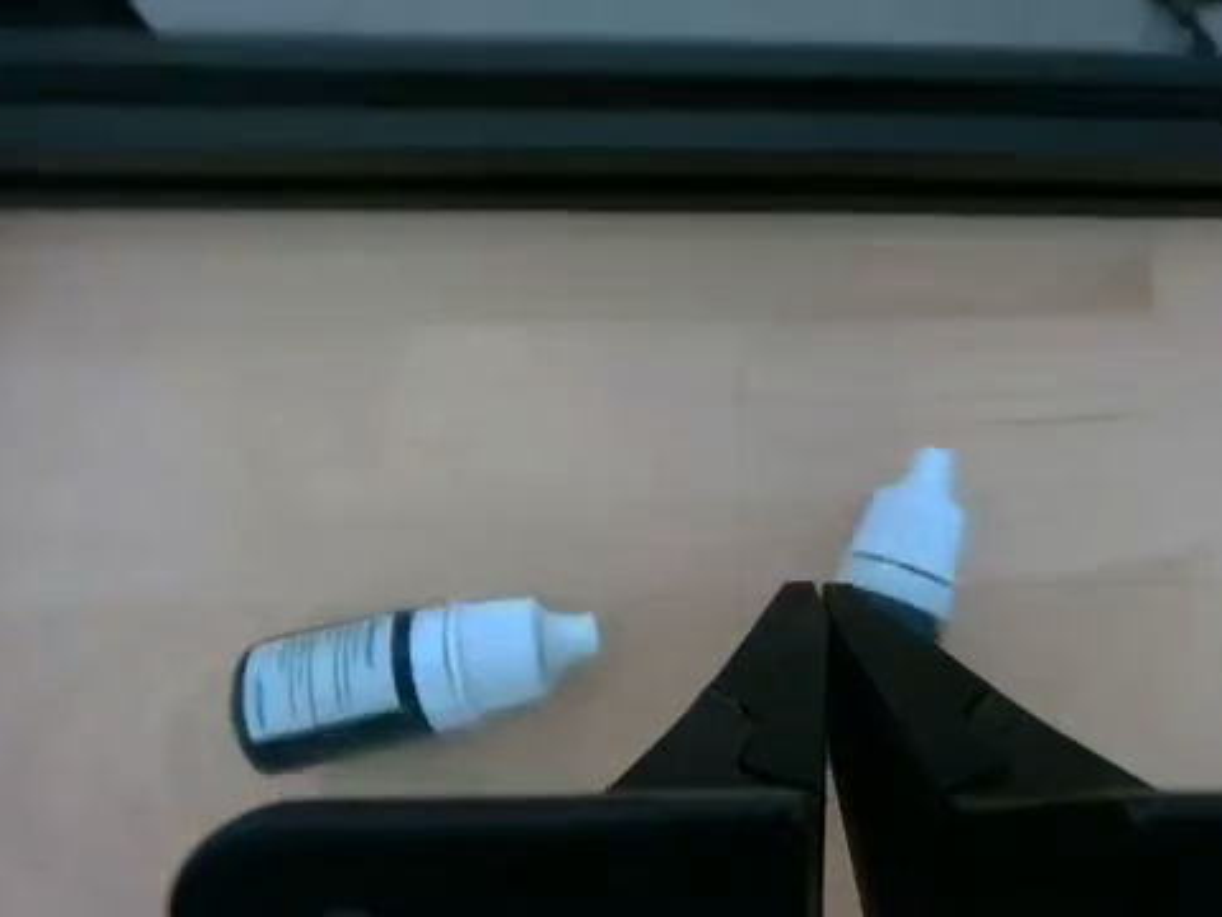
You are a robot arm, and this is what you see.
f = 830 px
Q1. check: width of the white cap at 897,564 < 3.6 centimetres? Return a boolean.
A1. true

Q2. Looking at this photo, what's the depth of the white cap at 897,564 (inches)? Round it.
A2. 5 inches

